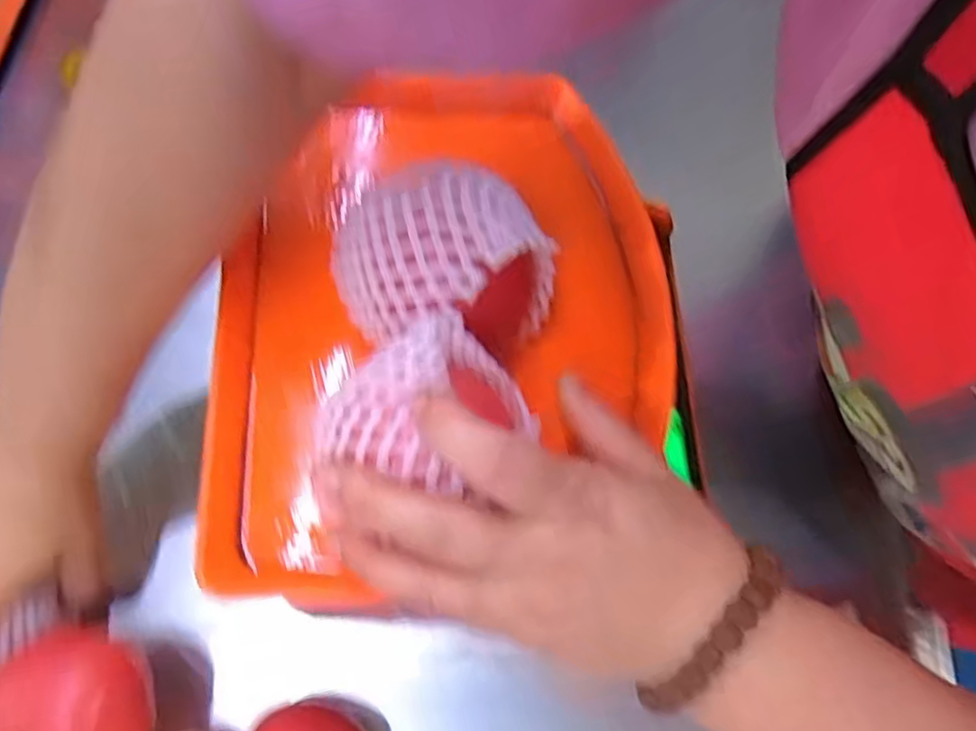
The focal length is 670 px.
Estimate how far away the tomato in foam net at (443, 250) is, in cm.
30.3
